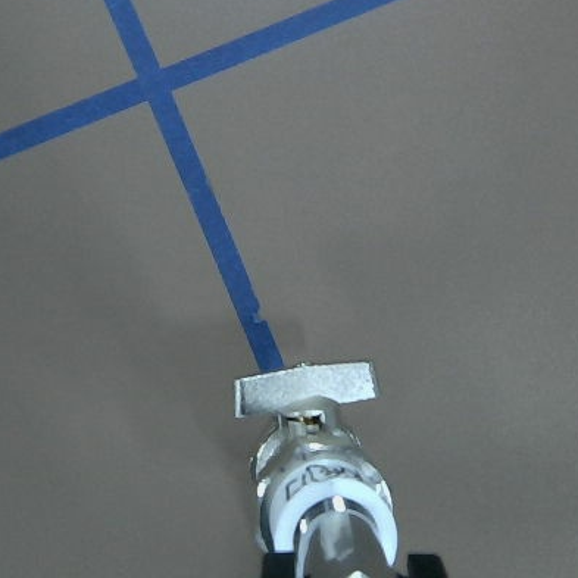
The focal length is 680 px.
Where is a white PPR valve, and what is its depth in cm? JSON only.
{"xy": [324, 497], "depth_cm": 18.6}
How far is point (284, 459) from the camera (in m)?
0.206
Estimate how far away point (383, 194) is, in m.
0.280
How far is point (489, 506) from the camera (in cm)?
28.0
